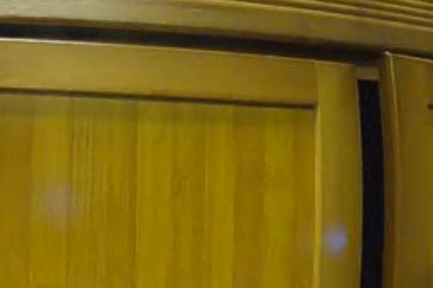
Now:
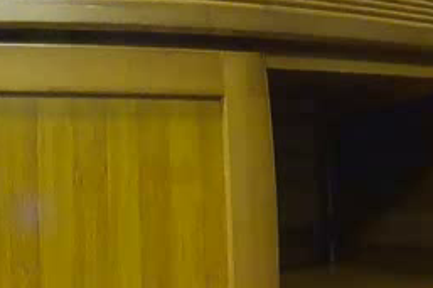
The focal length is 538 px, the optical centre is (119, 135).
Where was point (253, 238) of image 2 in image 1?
[337, 246]
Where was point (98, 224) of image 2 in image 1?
[192, 230]
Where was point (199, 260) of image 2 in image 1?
[286, 267]
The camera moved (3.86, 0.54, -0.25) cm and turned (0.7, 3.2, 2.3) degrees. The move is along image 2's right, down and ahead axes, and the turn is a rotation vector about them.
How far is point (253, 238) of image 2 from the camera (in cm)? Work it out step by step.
Same point in image 1: (337, 246)
Lens distortion: too large to triangulate
Depth ≈ 31.7 cm
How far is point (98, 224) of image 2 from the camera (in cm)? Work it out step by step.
Same point in image 1: (192, 230)
Lens distortion: too large to triangulate
Depth ≈ 29.8 cm
